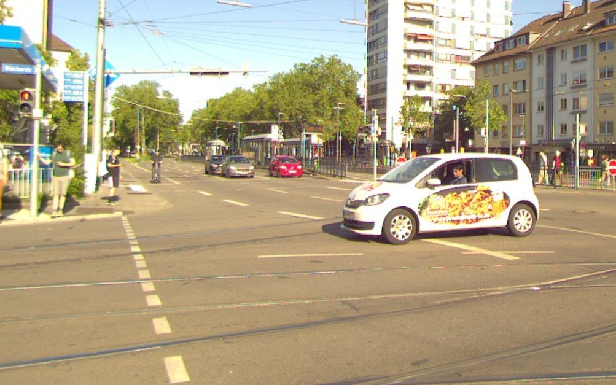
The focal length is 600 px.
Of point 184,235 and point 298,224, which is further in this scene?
point 298,224

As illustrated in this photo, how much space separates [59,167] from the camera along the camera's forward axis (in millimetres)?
15443

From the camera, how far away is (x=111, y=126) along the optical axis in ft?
102

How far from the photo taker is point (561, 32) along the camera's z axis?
212 feet

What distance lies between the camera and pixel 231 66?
32453 mm

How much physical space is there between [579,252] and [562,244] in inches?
25.0

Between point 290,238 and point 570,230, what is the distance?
5080 mm

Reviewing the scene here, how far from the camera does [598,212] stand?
44.8 ft

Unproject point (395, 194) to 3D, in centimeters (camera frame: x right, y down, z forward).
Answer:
(150, 3, 1025)

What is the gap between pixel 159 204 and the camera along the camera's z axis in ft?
58.7

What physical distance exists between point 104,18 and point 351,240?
75.9 ft

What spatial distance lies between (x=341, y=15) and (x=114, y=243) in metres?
25.1

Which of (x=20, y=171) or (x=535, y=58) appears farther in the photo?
(x=535, y=58)

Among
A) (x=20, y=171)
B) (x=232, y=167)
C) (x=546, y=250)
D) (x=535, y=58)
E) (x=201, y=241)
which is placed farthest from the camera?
(x=535, y=58)

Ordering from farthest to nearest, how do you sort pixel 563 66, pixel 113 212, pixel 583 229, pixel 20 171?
pixel 563 66
pixel 20 171
pixel 113 212
pixel 583 229

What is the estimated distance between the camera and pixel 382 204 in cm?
1000

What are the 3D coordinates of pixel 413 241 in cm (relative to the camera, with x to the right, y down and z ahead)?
(170, 74, 967)

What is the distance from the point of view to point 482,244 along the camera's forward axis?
9.23m

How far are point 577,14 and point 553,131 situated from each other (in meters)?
13.8

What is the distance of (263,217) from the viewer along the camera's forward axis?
43.2 feet

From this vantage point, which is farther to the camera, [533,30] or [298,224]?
[533,30]

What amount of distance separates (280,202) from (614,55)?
52758mm

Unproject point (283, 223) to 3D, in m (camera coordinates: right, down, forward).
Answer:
(-0.46, 0.57, 12.40)
